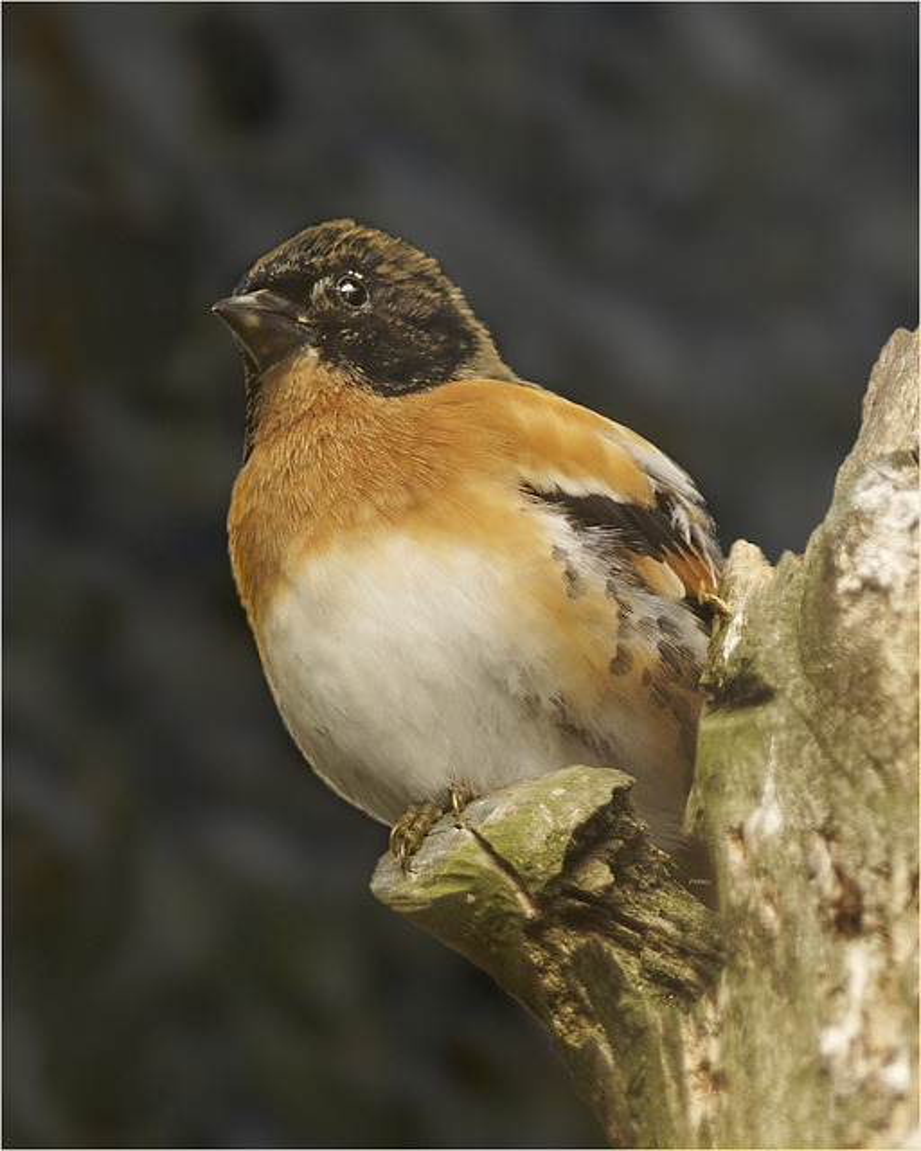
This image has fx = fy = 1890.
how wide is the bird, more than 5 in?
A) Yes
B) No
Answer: B
